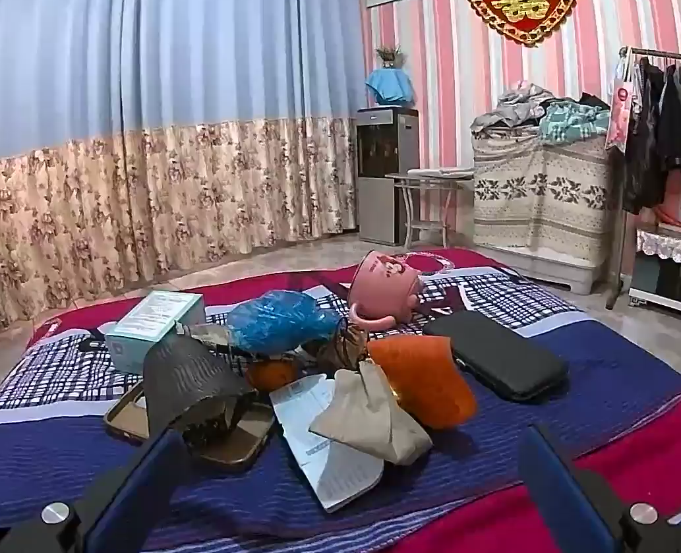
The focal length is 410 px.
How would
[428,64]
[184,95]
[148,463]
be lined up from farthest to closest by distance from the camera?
[428,64] > [184,95] > [148,463]

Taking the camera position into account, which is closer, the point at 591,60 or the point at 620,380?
the point at 620,380

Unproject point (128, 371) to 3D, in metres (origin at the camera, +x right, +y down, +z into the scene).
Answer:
(-0.226, 0.096, 0.381)

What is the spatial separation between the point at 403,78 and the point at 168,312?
295.5 centimetres

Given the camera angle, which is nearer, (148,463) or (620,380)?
(148,463)

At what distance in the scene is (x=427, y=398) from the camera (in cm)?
28.6

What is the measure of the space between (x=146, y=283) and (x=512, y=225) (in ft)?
7.234

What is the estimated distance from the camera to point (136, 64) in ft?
6.489

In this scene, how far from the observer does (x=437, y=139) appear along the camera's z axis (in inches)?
114.26

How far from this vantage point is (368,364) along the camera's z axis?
292mm

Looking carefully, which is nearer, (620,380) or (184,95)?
(620,380)

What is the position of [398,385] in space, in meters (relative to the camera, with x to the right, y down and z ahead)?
(0.044, 0.082, 0.297)

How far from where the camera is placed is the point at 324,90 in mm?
2924

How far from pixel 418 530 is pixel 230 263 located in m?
2.670

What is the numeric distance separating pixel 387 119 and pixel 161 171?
63.26 inches

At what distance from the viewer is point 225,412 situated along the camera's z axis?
0.291 metres

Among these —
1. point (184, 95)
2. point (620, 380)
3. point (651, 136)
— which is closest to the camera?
point (620, 380)

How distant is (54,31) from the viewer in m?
1.579

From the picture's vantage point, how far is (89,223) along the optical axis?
2.030 metres

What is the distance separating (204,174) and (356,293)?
233.8cm

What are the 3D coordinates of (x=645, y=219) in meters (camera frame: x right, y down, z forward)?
(1.708, -0.369, 1.814)

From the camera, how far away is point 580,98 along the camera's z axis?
2.027 meters

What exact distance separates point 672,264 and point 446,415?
208.5cm
